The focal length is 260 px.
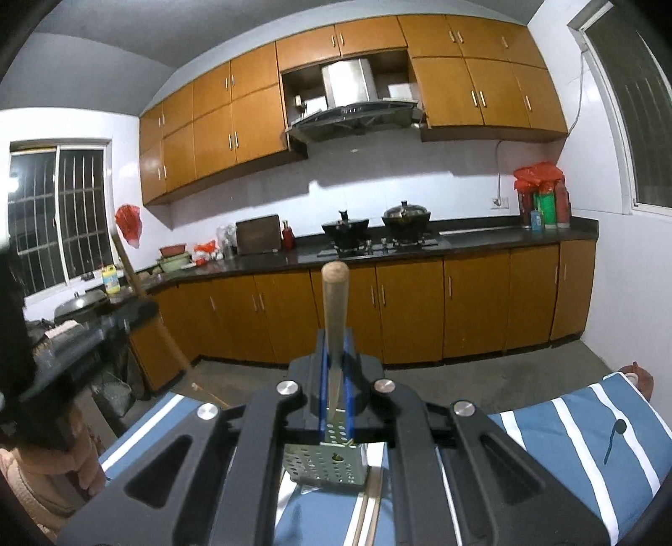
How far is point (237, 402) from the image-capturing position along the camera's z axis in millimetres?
1405

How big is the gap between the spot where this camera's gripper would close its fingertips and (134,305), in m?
0.161

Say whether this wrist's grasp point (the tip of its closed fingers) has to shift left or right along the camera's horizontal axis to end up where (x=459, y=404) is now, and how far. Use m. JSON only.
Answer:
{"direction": "right", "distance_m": 0.037}

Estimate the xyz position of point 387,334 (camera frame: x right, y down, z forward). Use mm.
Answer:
(315, 359, 1493)

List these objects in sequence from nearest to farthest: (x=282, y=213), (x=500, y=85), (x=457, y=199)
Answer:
(x=500, y=85) < (x=457, y=199) < (x=282, y=213)

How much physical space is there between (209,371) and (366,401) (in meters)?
2.105

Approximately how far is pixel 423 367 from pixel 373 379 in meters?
1.635

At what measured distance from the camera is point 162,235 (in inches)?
87.12

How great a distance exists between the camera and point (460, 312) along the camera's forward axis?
1.357 metres

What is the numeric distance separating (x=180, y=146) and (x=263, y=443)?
2.348m

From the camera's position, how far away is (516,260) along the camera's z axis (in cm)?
120.1

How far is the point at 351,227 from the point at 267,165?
897mm

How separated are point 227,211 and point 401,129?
5.325 feet

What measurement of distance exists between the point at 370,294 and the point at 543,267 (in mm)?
1084

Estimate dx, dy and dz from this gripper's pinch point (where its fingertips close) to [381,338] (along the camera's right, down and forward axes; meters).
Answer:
(0.285, 0.354, 1.378)

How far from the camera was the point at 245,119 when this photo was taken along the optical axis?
59.91 inches

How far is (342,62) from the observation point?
1323 millimetres

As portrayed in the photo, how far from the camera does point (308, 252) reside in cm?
173.8

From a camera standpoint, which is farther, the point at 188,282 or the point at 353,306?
the point at 188,282

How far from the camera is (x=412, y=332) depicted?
145.5 cm

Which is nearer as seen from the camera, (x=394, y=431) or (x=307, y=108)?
(x=394, y=431)

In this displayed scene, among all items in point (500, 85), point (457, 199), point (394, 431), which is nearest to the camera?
point (394, 431)

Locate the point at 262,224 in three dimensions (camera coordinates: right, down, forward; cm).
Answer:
(-59.3, -41.1, 204.6)

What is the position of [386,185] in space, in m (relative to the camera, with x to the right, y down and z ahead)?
(0.386, -0.649, 1.799)

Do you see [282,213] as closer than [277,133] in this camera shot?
No

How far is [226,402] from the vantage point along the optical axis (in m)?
1.404

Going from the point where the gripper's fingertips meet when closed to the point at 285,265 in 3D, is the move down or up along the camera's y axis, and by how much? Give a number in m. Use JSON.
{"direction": "up", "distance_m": 0.089}
